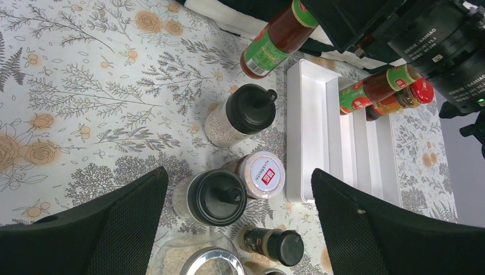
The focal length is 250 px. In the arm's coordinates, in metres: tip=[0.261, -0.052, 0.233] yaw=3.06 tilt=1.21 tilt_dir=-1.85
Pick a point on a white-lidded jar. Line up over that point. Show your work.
White-lidded jar: pixel (258, 167)
Where the gripper would land: (186, 188)
Offset right in the picture ≈ 0.089 m
Offset up in the picture ≈ 0.030 m
Picture right, in the arm's axes = (cos(yaw), sin(yaw)) = (cos(3.06), sin(3.06)) = (-0.997, 0.082)
Picture up, in the arm's axes = (-sin(yaw), cos(yaw)) = (-0.082, -0.997)
Move = offset right × picture right + offset up × picture up = 0.089 × (-0.997, 0.082) + 0.030 × (-0.082, -0.997) = (-0.091, -0.023) m
New position = tip + move = (0.261, -0.052) + (-0.091, -0.023) = (0.170, -0.075) m
Length of the move = √((-0.091)² + (-0.023)²) = 0.094 m
Lined up to begin with (within 0.02 m)? 0.094 ≥ 0.02, so no
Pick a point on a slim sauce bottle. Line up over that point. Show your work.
Slim sauce bottle: pixel (283, 35)
Where the gripper would land: (186, 188)
Offset right in the picture ≈ 0.097 m
Offset up in the picture ≈ 0.189 m
Picture right, in the arm's axes = (cos(yaw), sin(yaw)) = (cos(3.06), sin(3.06)) = (-0.997, 0.082)
Picture up, in the arm's axes = (-sin(yaw), cos(yaw)) = (-0.082, -0.997)
Move = offset right × picture right + offset up × picture up = 0.097 × (-0.997, 0.082) + 0.189 × (-0.082, -0.997) = (-0.112, -0.180) m
New position = tip + move = (0.261, -0.052) + (-0.112, -0.180) = (0.149, -0.232) m
Length of the move = √((-0.112)² + (-0.180)²) = 0.212 m
Lined up to begin with (within 0.02 m)? 0.212 ≥ 0.02, so no
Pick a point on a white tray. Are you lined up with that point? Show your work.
White tray: pixel (342, 144)
Where the gripper would land: (186, 188)
Offset right in the picture ≈ 0.355 m
Offset up in the picture ≈ 0.116 m
Picture right, in the arm's axes = (cos(yaw), sin(yaw)) = (cos(3.06), sin(3.06)) = (-0.997, 0.082)
Picture up, in the arm's axes = (-sin(yaw), cos(yaw)) = (-0.082, -0.997)
Move = offset right × picture right + offset up × picture up = 0.355 × (-0.997, 0.082) + 0.116 × (-0.082, -0.997) = (-0.363, -0.087) m
New position = tip + move = (0.261, -0.052) + (-0.363, -0.087) = (-0.102, -0.139) m
Length of the move = √((-0.363)² + (-0.087)²) = 0.373 m
Lined up (within 0.02 m)? 0.373 ≥ 0.02, so no
